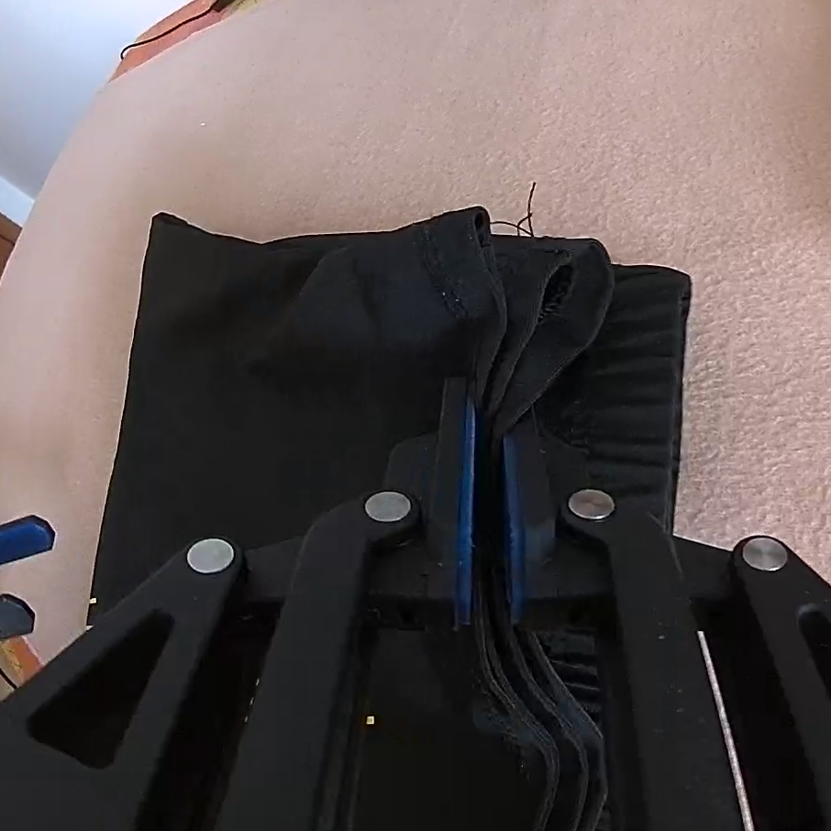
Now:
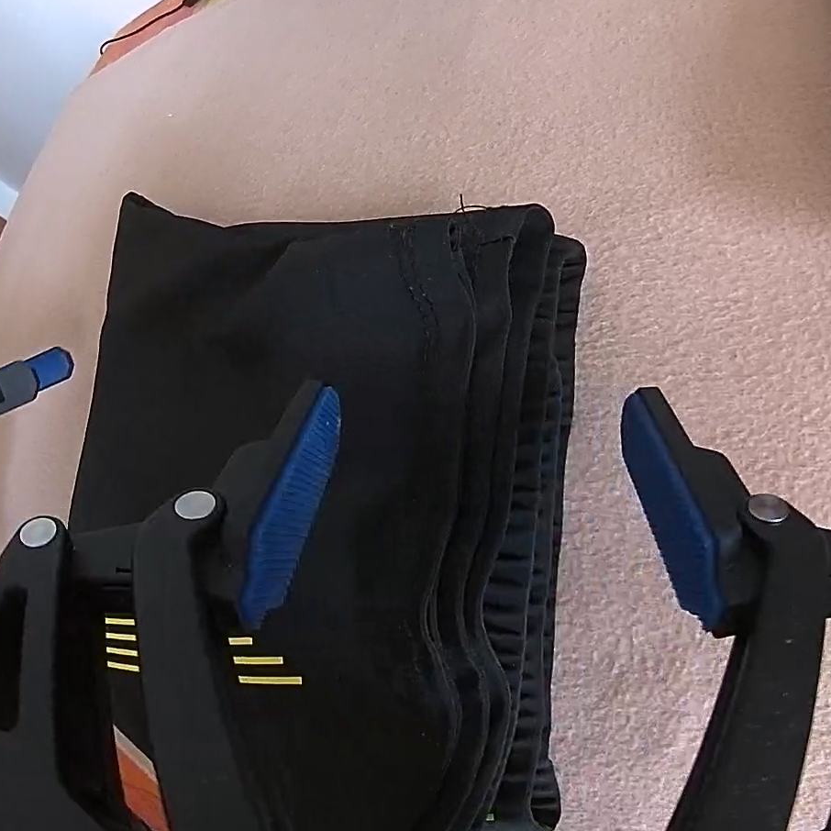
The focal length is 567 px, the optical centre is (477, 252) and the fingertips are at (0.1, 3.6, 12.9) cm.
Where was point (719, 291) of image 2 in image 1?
[824, 328]
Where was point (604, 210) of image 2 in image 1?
[705, 242]
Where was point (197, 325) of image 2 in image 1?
[235, 344]
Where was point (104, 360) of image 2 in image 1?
[134, 379]
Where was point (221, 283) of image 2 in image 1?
[259, 302]
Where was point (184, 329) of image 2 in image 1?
[220, 348]
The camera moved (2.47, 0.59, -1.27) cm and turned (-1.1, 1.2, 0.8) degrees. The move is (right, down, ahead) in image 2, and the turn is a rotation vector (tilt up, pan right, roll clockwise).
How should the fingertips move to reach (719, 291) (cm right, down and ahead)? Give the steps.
Match in image 1: (824, 328)
Lens distortion: too large to triangulate
Estimated depth ≈ 14.6 cm
Right of the camera ≈ 6.7 cm
Down from the camera ≈ 1.1 cm
From the fingertips = (right, down, depth) − fingertips = (6.7, 1.1, 14.6) − (0.1, 3.6, 12.9) = (6.6, -2.5, 1.7) cm
Between the fingers? no
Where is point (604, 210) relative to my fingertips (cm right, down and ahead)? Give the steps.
Match in image 1: (705, 242)
Lens distortion: too large to triangulate
Estimated depth ≈ 17.3 cm
Right of the camera = (x − centre x) × depth / focal length = (604 − 477) × 17.3 / 567 = 3.9 cm
Down from the camera = (y − centre y) × depth / focal length = (210 − 252) × 17.3 / 567 = -1.3 cm
From the fingertips = (right, down, depth) − fingertips = (3.9, -1.3, 17.3) − (0.1, 3.6, 12.9) = (3.8, -4.9, 4.4) cm
Between the fingers? no
